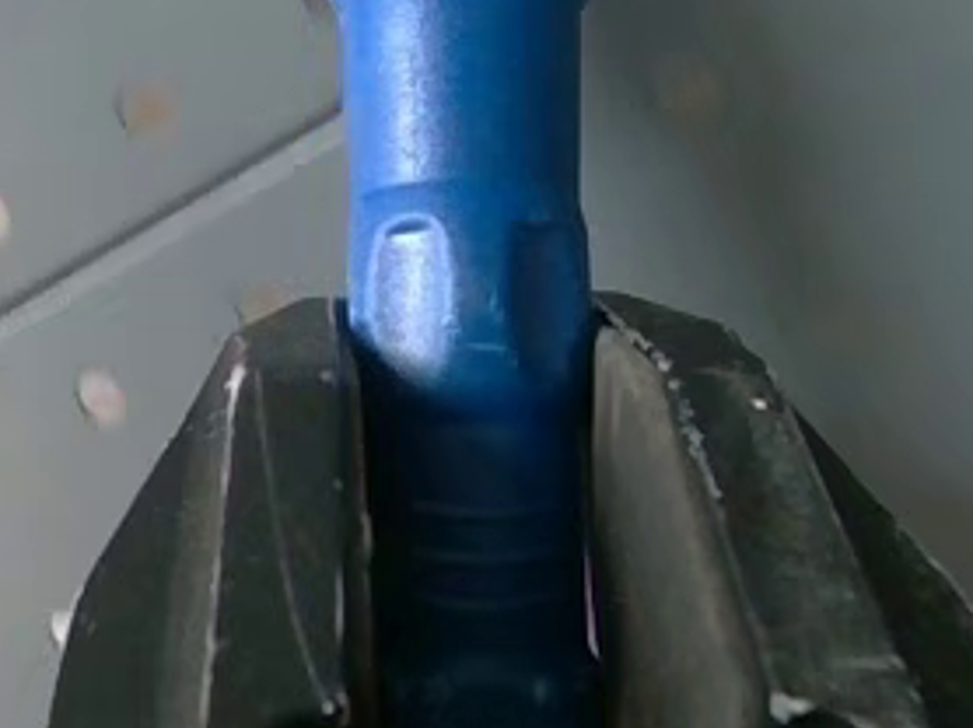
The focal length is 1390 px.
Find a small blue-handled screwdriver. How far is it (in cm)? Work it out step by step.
Location: (460, 82)
Opposite edges: (346, 193), (577, 191)
Size in pixels = sqrt((577 - 346)^2 + (193 - 191)^2) = 231 px
Actual size ≈ 1.6 cm
Distance = focal length * actual size / size in pixels = 1390 * 1.6 / 231 = 9.6 cm
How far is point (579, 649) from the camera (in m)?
0.09
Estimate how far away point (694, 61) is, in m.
0.12
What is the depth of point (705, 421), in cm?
7.9
